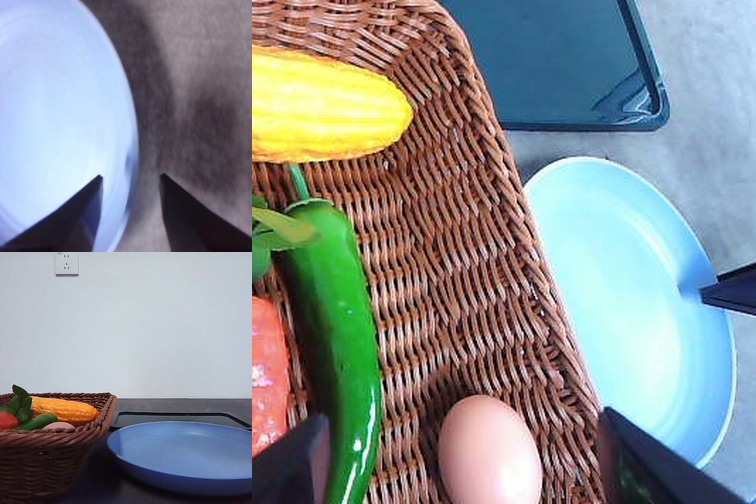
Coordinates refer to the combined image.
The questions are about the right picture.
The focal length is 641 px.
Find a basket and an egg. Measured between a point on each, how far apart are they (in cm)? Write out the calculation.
Basket: at (468, 259), depth: about 31.8 cm
Egg: at (490, 465), depth: about 27.4 cm
Gap in the image plane: about 8.9 cm
Depth gap = 31.8 - 27.4 = 4.4 cm
Total distance = sqrt(gap in the image plane^2 + depth gap^2) = sqrt(8.9^2 + 4.4^2) = 9.9 cm
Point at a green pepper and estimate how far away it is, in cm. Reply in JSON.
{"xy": [339, 359], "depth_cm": 25.6}
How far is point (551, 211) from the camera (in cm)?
41.4
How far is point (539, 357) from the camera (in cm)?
30.4
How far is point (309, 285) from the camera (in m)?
0.262
